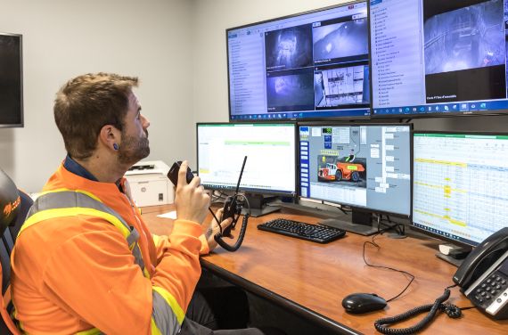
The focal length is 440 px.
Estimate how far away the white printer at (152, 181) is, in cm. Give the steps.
Edges: (125, 184), (172, 184)
True size ≈ 27.9 cm
Size in pixels = 172 - 125 = 47 px
Depth = focal length * true size / size in pixels = 440 * 27.9 / 47 = 261.2 cm
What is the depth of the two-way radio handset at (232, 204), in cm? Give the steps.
Edges: (247, 155), (220, 246)
True size ≈ 38.5 cm
Size in pixels = sqrt((247 - 220)^2 + (246 - 155)^2) = 95 px
Depth = focal length * true size / size in pixels = 440 * 38.5 / 95 = 178.3 cm
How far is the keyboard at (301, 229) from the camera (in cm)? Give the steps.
Edges: (260, 223), (341, 238)
True size ≈ 35.0 cm
Size in pixels = sqrt((341 - 260)^2 + (238 - 223)^2) = 82 px
Depth = focal length * true size / size in pixels = 440 * 35.0 / 82 = 187.8 cm
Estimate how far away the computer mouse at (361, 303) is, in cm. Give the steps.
Edges: (341, 305), (386, 301)
True size ≈ 11.9 cm
Size in pixels = sqrt((386 - 341)^2 + (305 - 301)^2) = 45 px
Depth = focal length * true size / size in pixels = 440 * 11.9 / 45 = 116.4 cm
